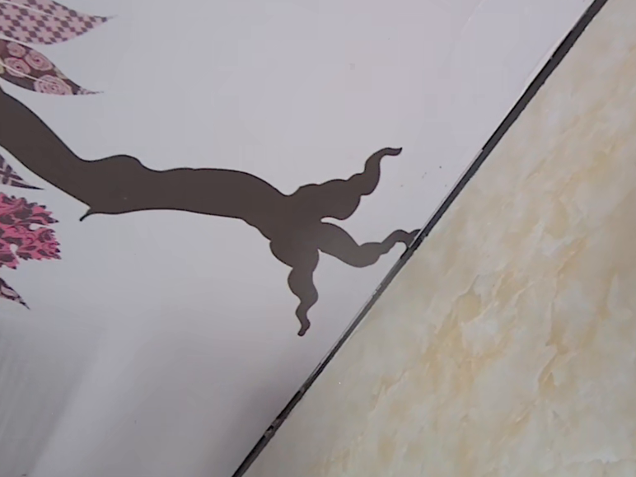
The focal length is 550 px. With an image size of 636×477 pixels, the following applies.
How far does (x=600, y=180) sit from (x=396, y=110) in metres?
0.222

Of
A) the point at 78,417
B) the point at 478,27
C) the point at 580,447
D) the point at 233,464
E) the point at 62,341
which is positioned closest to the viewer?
the point at 580,447

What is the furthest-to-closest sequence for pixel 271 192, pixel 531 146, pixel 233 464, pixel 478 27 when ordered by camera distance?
pixel 233 464
pixel 271 192
pixel 478 27
pixel 531 146

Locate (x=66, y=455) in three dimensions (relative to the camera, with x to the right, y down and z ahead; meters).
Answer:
(-0.297, 0.257, 0.815)

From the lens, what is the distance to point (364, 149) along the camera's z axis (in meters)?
0.528

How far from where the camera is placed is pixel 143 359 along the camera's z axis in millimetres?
704

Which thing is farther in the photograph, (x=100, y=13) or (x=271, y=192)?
(x=271, y=192)

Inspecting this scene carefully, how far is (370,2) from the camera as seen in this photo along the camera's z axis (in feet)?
1.469

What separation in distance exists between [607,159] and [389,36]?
21.7 centimetres

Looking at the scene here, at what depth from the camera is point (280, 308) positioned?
2.153 ft

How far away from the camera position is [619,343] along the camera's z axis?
0.267 m

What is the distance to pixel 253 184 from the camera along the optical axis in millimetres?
559

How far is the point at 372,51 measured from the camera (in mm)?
471

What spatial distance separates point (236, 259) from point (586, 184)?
1.249 feet

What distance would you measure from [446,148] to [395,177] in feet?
0.190

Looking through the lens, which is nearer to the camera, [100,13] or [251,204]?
[100,13]

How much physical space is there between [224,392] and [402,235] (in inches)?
12.33

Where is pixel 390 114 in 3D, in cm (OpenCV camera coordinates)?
(6.8, -10.4, 50.4)

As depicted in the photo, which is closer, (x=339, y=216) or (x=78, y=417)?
(x=339, y=216)

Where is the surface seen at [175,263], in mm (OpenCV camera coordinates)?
(-130, 24, 619)

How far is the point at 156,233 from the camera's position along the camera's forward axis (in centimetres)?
59.6

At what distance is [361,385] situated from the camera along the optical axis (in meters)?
0.545

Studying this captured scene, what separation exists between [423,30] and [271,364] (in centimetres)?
42.0
